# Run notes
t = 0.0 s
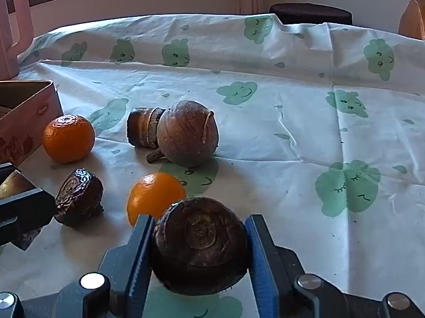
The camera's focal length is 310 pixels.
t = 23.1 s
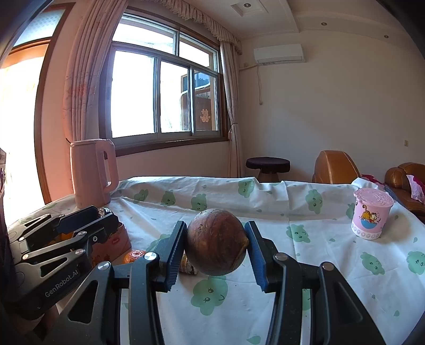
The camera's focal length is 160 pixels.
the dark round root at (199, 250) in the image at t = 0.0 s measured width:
1.3 inches
